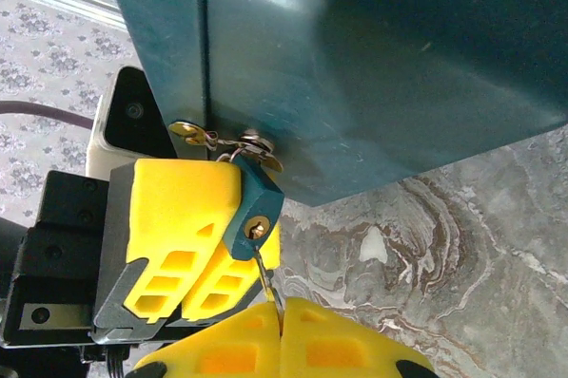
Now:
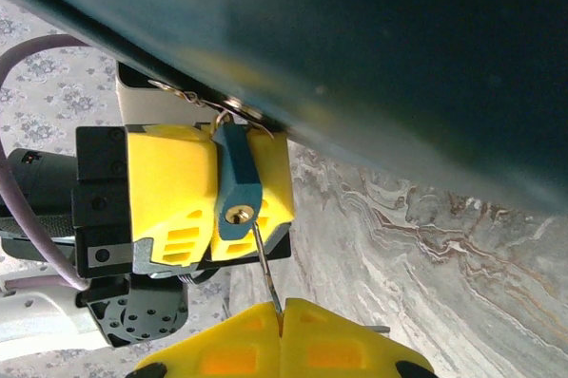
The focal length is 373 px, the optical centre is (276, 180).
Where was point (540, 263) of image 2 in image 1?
[467, 333]
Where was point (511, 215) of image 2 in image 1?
[438, 286]
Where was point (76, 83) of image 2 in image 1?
[29, 159]
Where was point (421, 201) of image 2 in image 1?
[358, 280]
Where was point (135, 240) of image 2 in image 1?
moved
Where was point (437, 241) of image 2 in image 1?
[373, 320]
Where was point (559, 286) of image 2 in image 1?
[486, 355]
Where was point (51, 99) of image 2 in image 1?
out of view
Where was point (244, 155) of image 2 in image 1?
moved
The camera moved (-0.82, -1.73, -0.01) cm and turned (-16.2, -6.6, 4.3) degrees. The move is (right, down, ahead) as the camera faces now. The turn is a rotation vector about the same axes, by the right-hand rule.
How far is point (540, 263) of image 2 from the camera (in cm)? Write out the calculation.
Same point in image 1: (467, 333)
Lens distortion: small
Without the rotation = (467, 333) rotated by (16.2, 6.6, -4.3) degrees = (517, 210)
Disparity in y = 210 - 263 = -53 px
Pixels from centre = 210 - 180 = 30 px
Depth = (focal length * move down - pixels from centre * move ahead) / disparity = (373 * (-1.73) - 30 * (-0.01)) / (-53) = (-645.29 - (-0.3)) / (-53) = -644.99 / (-53) = 12.2 cm
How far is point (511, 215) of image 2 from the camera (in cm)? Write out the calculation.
Same point in image 1: (438, 286)
Lens distortion: small
Without the rotation = (438, 286) rotated by (16.2, 6.6, -4.3) degrees = (489, 167)
Disparity in y = 167 - 215 = -48 px
Pixels from centre = 167 - 180 = -13 px
Depth = (focal length * move down - pixels from centre * move ahead) / disparity = (373 * (-1.73) - (-13) * (-0.01)) / (-48) = (-645.29 - 0.13) / (-48) = -645.42 / (-48) = 13.4 cm
